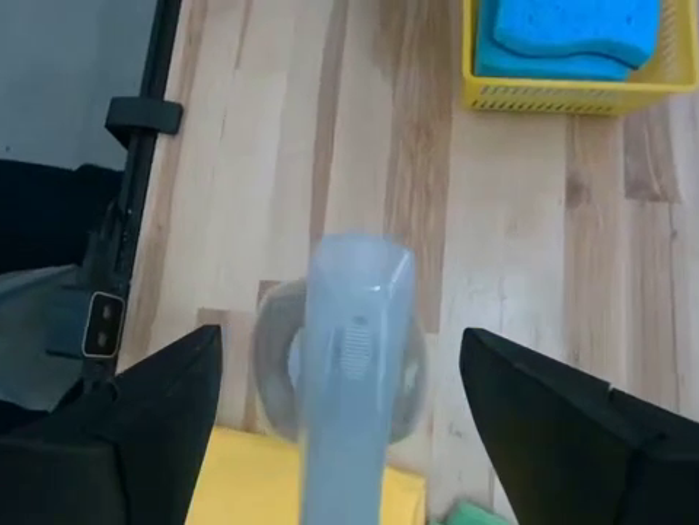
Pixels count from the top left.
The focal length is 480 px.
Exercise: find the lateral displacement from the fingertips to the yellow basket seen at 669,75. Roughly is fine. Right by 0.24 meters
How much left-right adjustment before the fingers are lined up with the blue sponge seen at 546,28? Roughly is fine. Right by 0.16 meters
